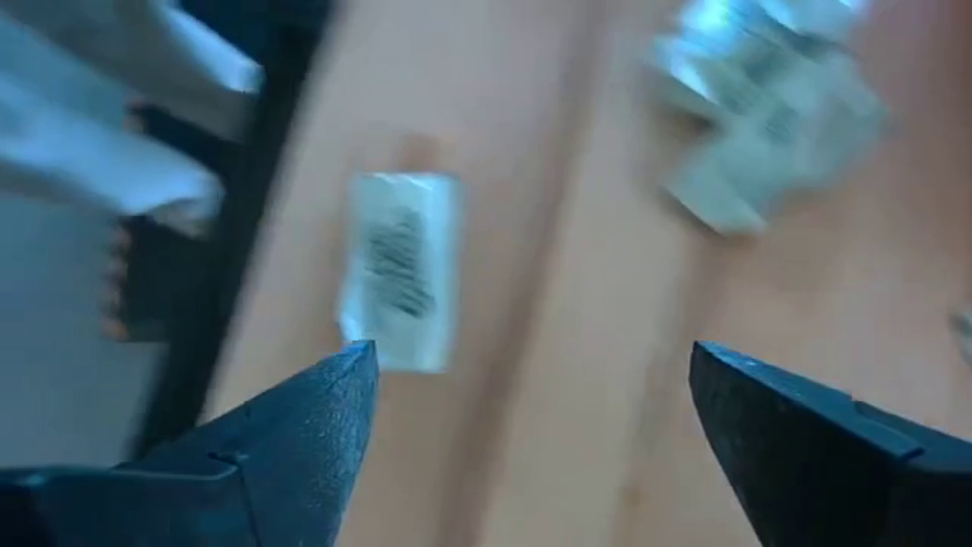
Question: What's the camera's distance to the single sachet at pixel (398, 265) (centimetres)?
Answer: 15.6 cm

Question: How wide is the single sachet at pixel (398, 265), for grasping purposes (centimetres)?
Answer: 3.7 cm

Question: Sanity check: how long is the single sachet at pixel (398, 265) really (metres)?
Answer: 0.063 m

